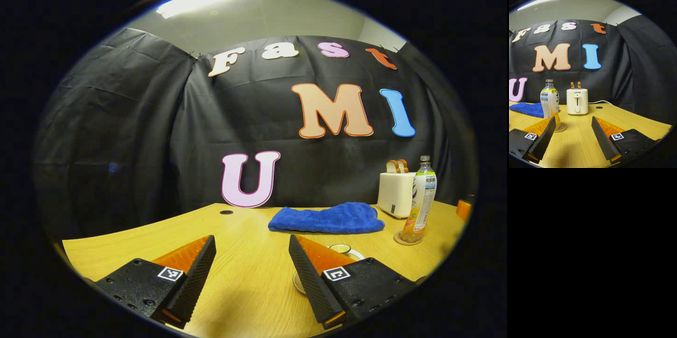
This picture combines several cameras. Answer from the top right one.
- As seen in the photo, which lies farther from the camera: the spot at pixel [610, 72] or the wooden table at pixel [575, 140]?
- the spot at pixel [610, 72]
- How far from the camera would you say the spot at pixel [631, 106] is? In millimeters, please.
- 824 millimeters
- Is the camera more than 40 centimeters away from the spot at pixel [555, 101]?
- no
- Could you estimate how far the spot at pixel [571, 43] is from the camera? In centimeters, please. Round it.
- 65 centimeters
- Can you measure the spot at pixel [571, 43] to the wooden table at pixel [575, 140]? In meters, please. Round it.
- 0.84 meters
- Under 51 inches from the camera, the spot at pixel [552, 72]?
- yes
